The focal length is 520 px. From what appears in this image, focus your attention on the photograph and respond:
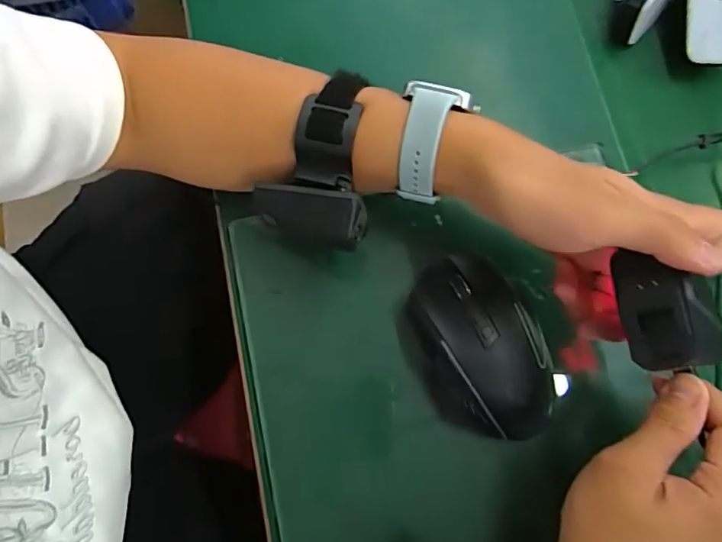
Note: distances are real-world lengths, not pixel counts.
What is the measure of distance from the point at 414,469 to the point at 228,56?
0.364 metres

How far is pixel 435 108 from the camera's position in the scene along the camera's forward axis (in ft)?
0.942

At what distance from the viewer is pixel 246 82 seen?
315 mm

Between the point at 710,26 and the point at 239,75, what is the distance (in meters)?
0.341

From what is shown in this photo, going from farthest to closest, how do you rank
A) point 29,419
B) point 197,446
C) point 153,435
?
point 197,446, point 153,435, point 29,419

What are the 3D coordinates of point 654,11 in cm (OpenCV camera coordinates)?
(22.1, -19.5, 39.1)

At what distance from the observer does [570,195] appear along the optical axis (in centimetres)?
25.3

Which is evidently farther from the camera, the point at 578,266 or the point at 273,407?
the point at 273,407

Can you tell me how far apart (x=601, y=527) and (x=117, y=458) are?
0.989ft

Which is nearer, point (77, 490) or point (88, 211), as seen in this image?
point (77, 490)

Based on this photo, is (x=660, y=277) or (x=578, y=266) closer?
(x=660, y=277)

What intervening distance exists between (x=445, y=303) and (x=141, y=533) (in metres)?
0.410

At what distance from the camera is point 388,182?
0.315 m

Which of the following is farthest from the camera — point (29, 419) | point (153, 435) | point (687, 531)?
point (153, 435)

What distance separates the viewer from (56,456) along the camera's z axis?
1.043ft

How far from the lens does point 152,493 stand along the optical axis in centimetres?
55.2

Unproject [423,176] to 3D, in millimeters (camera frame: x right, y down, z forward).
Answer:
(36, -55, 302)

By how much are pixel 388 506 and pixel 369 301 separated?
19.9 centimetres

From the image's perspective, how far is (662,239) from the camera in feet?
0.794

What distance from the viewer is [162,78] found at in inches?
12.34

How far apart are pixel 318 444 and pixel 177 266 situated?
219 mm

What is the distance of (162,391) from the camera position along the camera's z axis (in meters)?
0.488

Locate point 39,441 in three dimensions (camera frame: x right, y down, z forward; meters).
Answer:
(-0.191, 0.101, 0.309)
